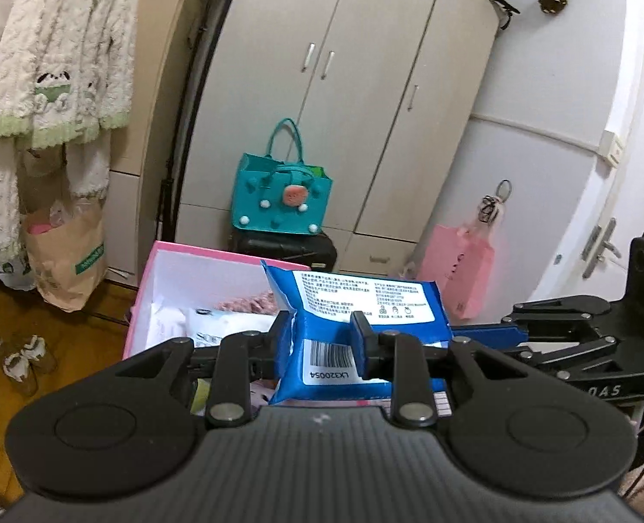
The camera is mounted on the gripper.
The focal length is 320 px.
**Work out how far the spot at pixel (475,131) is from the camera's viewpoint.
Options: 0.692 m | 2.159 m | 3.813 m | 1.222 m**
1.222 m

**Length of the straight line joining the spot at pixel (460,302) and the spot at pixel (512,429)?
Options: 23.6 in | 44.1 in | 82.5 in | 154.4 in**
44.1 in

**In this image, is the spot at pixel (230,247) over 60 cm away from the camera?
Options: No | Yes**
Yes

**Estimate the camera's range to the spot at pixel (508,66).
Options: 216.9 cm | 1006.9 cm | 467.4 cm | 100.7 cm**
100.7 cm

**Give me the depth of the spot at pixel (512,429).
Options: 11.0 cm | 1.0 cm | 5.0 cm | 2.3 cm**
5.0 cm

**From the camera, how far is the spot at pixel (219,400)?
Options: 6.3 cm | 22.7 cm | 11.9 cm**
6.3 cm

